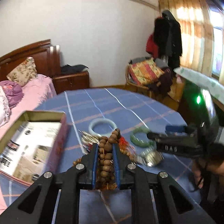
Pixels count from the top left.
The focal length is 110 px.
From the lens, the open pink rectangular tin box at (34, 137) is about 8.5 inches away.
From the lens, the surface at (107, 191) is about 5.6 inches away.
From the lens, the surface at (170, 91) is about 74.8 inches away.
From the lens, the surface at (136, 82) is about 50.1 inches away.
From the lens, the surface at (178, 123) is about 12.1 inches away.
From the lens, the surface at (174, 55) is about 53.4 inches away.
